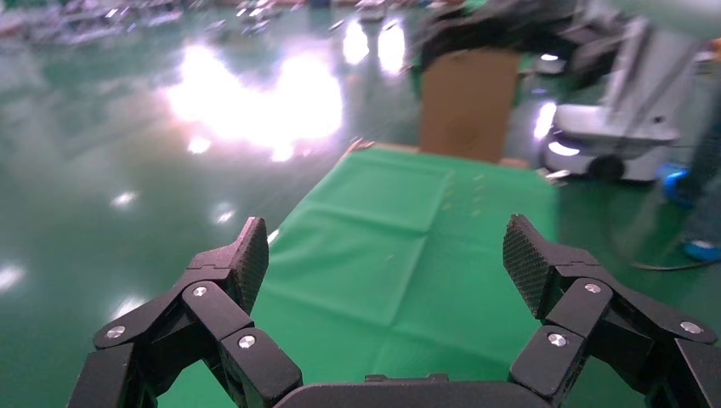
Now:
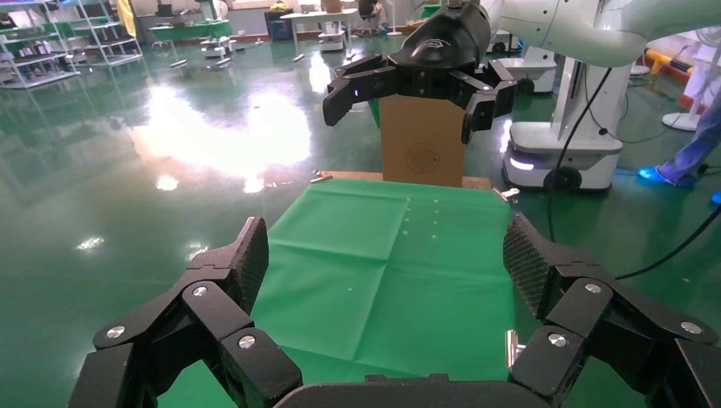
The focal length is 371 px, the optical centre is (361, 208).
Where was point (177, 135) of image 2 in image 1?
[212, 98]
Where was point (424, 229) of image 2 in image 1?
[465, 205]
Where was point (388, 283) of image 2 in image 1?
[427, 255]
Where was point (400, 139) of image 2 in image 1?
[440, 113]
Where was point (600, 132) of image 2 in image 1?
[654, 120]
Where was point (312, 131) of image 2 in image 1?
[346, 101]
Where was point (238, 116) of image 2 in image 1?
[273, 82]
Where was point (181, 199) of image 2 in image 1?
[214, 161]
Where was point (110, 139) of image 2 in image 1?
[148, 98]
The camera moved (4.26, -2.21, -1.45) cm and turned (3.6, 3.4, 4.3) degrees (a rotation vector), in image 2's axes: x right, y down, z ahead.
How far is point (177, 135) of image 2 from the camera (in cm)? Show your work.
Same point in image 1: (212, 98)
Lens distortion: small
Without the rotation = (212, 98) rotated by (-3.6, -3.4, -4.3) degrees = (181, 133)
Shift in x = 181 - 177 = 4 px, too small to triangulate
Estimated depth ≈ 318.0 cm
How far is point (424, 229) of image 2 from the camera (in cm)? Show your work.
Same point in image 1: (465, 205)
Lens distortion: small
Without the rotation = (465, 205) rotated by (-3.6, -3.4, -4.3) degrees = (442, 221)
Shift in x = 442 - 424 = 18 px
Pixels from centre = 442 - 361 = 81 px
Depth = (focal length · move right - pixels from centre · move ahead) / shift = (371 · 4.26 - 81 · (-1.45)) / 18 = (1580.46 - (-117.45)) / 18 = 1697.91 / 18 = 94.3 cm
